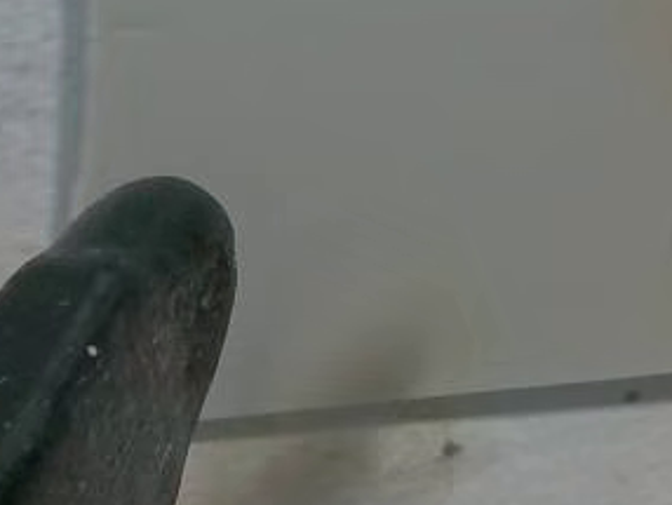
Which of these is closer to the viewer: the spot at pixel (1, 205) or the spot at pixel (158, 416)? Answer in a sentence.

In the depth comparison of the spot at pixel (1, 205) and the spot at pixel (158, 416), the closer one is the spot at pixel (158, 416).

what is distance between the spot at pixel (207, 210) and the spot at pixel (461, 224)
Answer in a sentence.

The real-world distance between the spot at pixel (207, 210) and the spot at pixel (461, 224) is approximately 120 millimeters.

What's the distance to the spot at pixel (461, 224) from the camera position? Answer in a sentence.

The depth of the spot at pixel (461, 224) is 211 millimeters.

What depth would a depth sensor at the camera report for the spot at pixel (360, 379)? Answer in a sentence.

The camera's distance to the spot at pixel (360, 379) comes out to 226 millimeters.

From the camera's point of view, which is nearer: the spot at pixel (628, 358) or the spot at pixel (172, 5)? Answer in a sentence.

Between the spot at pixel (628, 358) and the spot at pixel (172, 5), the one closer to the camera is the spot at pixel (172, 5).

I'd like the distance from the camera to the spot at pixel (207, 210). Answer in a sentence.

Looking through the camera, the spot at pixel (207, 210) is about 98 millimeters away.

From the spot at pixel (1, 205), how far is the spot at pixel (628, 358)? Answer in a sentence.

The distance from the spot at pixel (1, 205) to the spot at pixel (628, 358) is 155 millimeters.

How much distance lies between the spot at pixel (172, 5) and the spot at pixel (360, 379), point to point? Answer in a sentence.

The distance separating the spot at pixel (172, 5) and the spot at pixel (360, 379) is roughly 96 millimeters.

